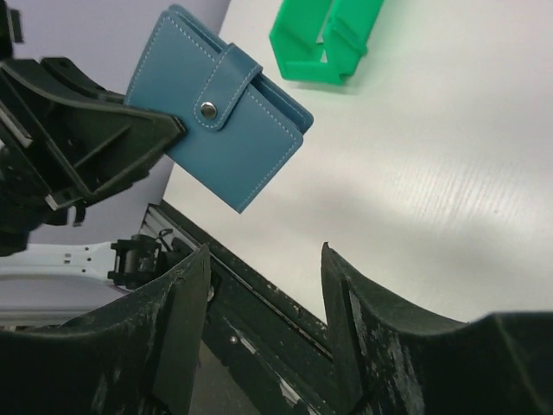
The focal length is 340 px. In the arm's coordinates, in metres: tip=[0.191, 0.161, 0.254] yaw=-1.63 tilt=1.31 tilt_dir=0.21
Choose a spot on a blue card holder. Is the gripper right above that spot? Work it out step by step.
Blue card holder: pixel (246, 127)
Going straight down, the gripper lands at: (459, 288)
Offset right in the image ≈ -0.020 m
Offset up in the image ≈ 0.075 m
Image right, in the arm's axes = (cos(yaw), sin(yaw)) = (cos(-1.63), sin(-1.63)) = (-0.059, -0.998)
Image up, in the arm's axes = (-sin(yaw), cos(yaw)) = (0.998, -0.059)
Move = offset right × image right + offset up × image up = -0.020 × (-0.059, -0.998) + 0.075 × (0.998, -0.059) = (0.076, 0.016) m
Goal = tip + move = (0.191, 0.161) + (0.076, 0.016) = (0.267, 0.177) m
Distance to move = √(0.076² + 0.016²) = 0.078 m
Lined up (within 0.02 m)? 0.078 ≥ 0.02, so no
